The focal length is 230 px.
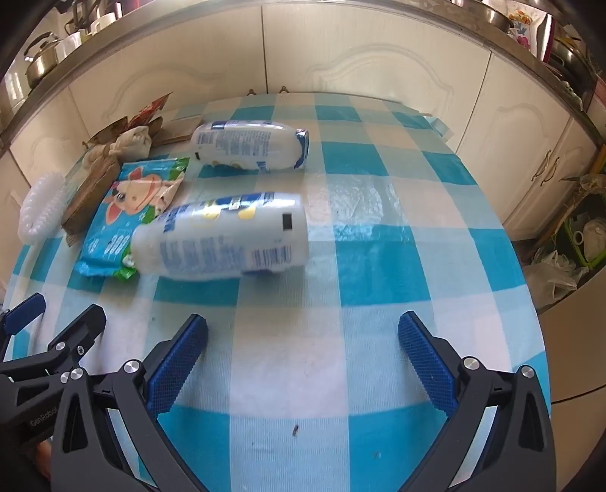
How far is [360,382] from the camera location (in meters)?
0.092

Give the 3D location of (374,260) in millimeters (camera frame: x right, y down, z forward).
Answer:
(39, 6, 128)

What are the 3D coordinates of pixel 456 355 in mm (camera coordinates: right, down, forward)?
(57, 40, 68)

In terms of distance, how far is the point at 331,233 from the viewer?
0.139 m

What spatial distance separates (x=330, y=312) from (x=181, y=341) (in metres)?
0.070

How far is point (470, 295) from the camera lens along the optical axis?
113 mm

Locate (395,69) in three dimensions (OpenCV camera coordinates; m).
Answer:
(0.141, -0.283, 0.261)

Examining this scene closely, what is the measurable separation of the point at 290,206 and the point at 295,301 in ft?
0.158

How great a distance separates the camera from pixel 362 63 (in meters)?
0.260

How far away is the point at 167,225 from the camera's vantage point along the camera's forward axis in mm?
89

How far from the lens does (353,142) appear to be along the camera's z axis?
7.88 inches

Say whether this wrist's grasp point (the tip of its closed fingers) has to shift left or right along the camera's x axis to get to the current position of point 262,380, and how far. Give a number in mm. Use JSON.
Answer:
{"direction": "left", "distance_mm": 20}

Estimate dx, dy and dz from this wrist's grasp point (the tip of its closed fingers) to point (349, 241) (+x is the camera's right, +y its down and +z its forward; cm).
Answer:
(2.5, -4.2, 0.6)

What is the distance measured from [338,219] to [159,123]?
0.242m

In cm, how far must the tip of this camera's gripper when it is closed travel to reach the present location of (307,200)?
7.4

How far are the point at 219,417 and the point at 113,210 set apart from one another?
0.158 metres

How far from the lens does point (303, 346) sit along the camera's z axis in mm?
102

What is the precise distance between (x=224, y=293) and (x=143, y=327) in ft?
0.175

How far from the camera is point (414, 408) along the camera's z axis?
0.269ft

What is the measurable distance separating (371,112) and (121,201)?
0.288 m

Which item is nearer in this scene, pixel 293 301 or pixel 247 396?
pixel 247 396

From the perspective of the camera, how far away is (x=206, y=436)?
0.074 meters

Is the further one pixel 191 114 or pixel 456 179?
pixel 191 114

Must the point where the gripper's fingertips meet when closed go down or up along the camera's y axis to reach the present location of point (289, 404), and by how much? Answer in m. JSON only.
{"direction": "down", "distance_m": 0.031}

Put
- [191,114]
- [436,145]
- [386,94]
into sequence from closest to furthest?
[436,145] < [191,114] < [386,94]

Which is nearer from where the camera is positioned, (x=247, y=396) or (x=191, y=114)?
(x=247, y=396)

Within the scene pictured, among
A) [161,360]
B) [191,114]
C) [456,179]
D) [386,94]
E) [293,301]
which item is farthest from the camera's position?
[386,94]
